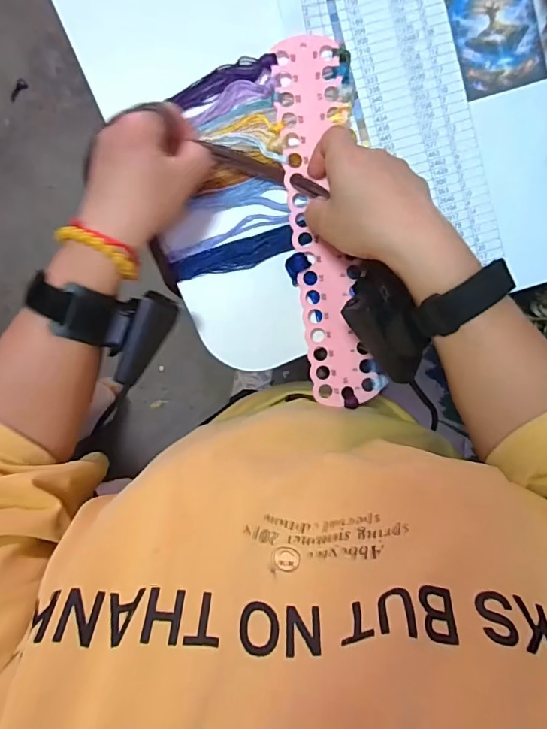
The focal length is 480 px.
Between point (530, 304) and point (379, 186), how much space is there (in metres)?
0.283

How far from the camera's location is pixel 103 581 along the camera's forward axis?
0.209 metres

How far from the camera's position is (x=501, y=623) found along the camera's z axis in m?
0.192

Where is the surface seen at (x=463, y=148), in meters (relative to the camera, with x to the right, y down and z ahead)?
(0.159, -0.180, 0.397)

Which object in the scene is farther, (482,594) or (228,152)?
(228,152)

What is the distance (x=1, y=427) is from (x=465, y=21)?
46.3 cm

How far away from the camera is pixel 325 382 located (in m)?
0.399

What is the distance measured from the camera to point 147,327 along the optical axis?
1.139 feet

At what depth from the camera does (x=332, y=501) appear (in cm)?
25.9

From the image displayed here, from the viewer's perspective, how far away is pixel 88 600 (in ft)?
0.656

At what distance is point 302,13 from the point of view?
0.377 metres

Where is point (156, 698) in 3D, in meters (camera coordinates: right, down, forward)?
(-0.043, 0.122, 0.174)

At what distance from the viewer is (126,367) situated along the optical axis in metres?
0.351

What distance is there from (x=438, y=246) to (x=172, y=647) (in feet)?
0.848

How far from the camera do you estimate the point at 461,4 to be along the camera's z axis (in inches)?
15.18

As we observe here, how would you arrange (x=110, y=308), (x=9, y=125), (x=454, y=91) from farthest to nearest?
(x=9, y=125), (x=454, y=91), (x=110, y=308)

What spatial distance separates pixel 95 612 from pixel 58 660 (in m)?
0.021

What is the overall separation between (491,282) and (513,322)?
0.093 ft

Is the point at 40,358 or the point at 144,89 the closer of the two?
the point at 40,358

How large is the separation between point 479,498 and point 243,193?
0.937 ft

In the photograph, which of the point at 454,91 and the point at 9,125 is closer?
the point at 454,91

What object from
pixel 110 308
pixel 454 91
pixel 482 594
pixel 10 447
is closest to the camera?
pixel 482 594

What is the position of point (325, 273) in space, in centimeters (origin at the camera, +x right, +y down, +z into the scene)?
(4.3, -7.5, 39.4)
